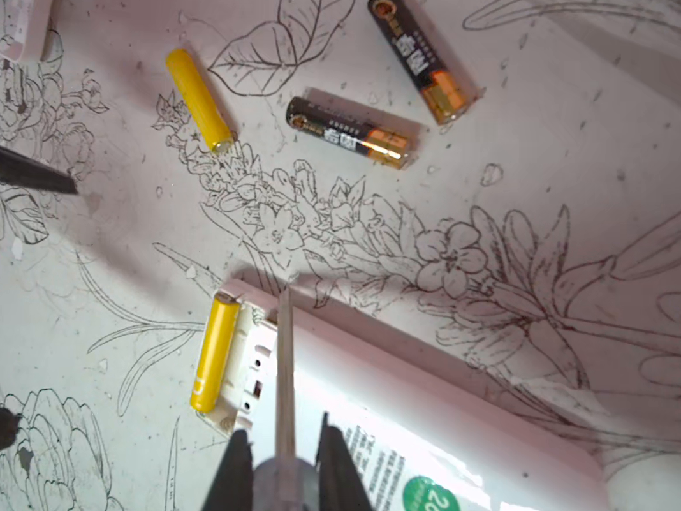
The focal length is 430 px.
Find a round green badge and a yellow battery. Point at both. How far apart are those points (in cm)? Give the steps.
Round green badge: at (432, 507), depth ≈ 12.1 cm
Yellow battery: at (219, 332), depth ≈ 16.0 cm
Offset in the image plane ≈ 7.4 cm
Depth offset = 16.0 - 12.1 = 3.9 cm
Straight-line distance = sqrt(offset in the image plane^2 + depth offset^2) = sqrt(7.4^2 + 3.9^2) = 8.4 cm
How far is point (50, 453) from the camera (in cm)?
23.9
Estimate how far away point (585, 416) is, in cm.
11.7
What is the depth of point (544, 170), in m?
0.120
